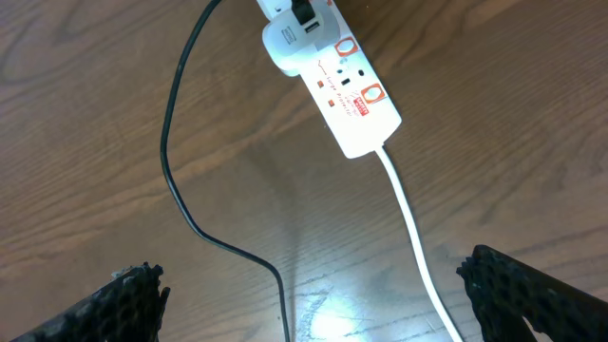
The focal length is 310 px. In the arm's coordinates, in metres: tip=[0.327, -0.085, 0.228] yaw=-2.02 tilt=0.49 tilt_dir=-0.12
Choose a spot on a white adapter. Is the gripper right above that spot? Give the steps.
White adapter: at (315, 51)
Spot straight below the gripper: (338, 210)
Gap right in the image ~ -0.018 m
Gap up in the image ~ 0.147 m
Image right, in the arm's axes = (cos(yaw), sin(yaw)) = (cos(-2.02), sin(-2.02)) = (-0.434, -0.901)
Image up, in the arm's axes = (-sin(yaw), cos(yaw)) = (0.901, -0.434)
Move = gap right * image right + gap up * image up = -0.018 * (-0.434, -0.901) + 0.147 * (0.901, -0.434) = (0.140, -0.048) m
New position = tip + move = (0.327, -0.085) + (0.140, -0.048) = (0.467, -0.133) m
Distance to move = sqrt(0.140**2 + (-0.048)**2) = 0.148 m
Lined up (within 0.02 m)? 0.148 >= 0.02, so no
